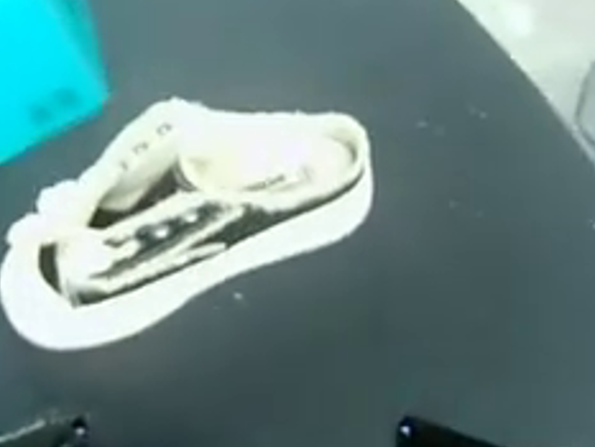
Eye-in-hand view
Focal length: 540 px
**Question:** How wide is the shoe at pixel x=205, y=195 where the fingers would close on it?
A) 20 cm B) 11 cm
**Answer:** B

